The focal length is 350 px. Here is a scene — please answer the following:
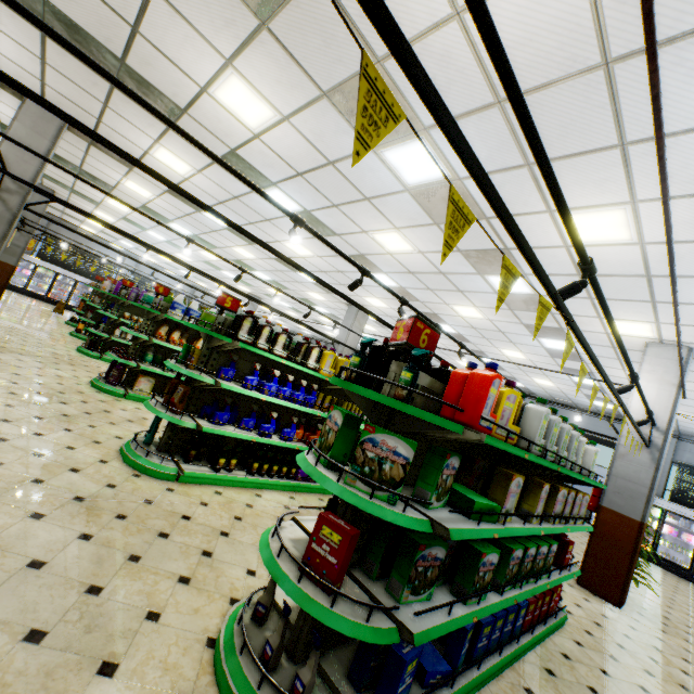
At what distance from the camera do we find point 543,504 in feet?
11.1

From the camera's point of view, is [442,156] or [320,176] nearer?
[442,156]

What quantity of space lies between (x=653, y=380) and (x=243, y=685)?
8.38 metres

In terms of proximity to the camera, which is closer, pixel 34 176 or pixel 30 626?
pixel 30 626

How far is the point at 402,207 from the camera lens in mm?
5801

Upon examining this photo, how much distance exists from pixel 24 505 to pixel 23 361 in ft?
18.8

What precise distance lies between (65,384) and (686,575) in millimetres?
19052

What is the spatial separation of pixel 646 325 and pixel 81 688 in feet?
28.6

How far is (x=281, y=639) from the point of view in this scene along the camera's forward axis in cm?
209

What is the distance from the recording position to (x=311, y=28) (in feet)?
11.1

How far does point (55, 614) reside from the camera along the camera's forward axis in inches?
81.7

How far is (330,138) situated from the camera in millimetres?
4820

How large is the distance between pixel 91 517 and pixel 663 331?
29.7 ft

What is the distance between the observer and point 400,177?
506 centimetres

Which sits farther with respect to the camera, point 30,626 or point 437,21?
point 437,21

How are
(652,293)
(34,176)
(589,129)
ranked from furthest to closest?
(34,176) > (652,293) > (589,129)

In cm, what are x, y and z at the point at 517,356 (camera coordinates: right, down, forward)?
(588, 32, 1194)

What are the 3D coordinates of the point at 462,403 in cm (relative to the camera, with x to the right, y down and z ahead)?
(77, 38, 230)

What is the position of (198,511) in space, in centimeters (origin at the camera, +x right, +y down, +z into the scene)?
(-166, 184, 389)

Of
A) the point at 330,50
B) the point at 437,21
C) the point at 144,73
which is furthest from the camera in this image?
the point at 144,73

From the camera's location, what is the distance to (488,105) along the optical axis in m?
3.47

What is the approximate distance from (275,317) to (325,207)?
2146 centimetres

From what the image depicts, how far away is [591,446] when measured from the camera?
179 inches
